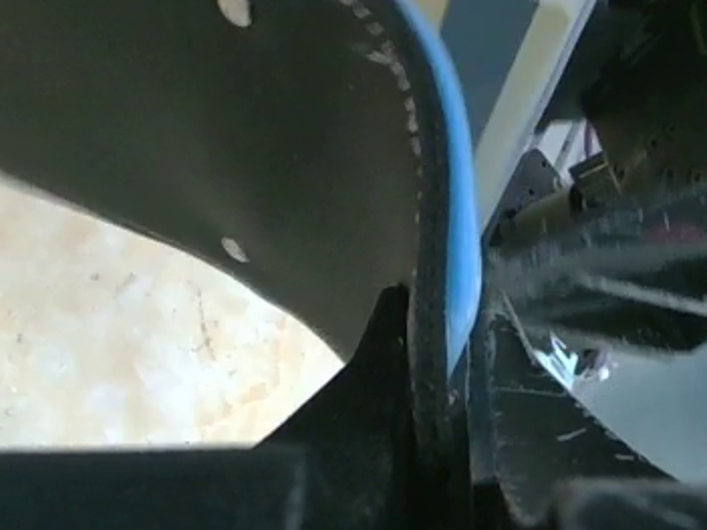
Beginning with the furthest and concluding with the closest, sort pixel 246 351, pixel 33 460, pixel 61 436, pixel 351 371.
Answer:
pixel 246 351, pixel 61 436, pixel 351 371, pixel 33 460

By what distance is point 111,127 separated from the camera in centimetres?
16.1

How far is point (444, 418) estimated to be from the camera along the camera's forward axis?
0.311 feet

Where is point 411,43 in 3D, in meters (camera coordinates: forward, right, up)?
(0.110, 0.008, 0.029)

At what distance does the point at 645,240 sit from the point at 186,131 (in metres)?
0.091

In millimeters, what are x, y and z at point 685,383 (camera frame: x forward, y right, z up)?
(722, 282, -101)

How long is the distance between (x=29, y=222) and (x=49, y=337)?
0.160 ft

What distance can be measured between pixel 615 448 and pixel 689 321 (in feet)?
0.441

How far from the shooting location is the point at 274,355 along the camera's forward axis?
438 millimetres

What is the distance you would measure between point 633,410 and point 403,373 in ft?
1.930

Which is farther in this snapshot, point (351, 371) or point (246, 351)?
point (246, 351)

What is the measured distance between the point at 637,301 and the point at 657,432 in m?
0.515

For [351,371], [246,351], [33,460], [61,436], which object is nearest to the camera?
[33,460]

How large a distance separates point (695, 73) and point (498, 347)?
11.6 cm

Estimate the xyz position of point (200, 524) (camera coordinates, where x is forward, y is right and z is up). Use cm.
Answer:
(3.7, -0.6, -1.0)

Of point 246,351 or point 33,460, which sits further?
point 246,351

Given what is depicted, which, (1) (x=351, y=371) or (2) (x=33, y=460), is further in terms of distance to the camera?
(1) (x=351, y=371)

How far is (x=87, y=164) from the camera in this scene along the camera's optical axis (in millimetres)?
173

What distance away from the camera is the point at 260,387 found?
0.426 meters

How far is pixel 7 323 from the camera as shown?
353mm

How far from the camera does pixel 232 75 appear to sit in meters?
0.134

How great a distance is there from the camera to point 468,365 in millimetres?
102

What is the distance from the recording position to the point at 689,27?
0.646 feet
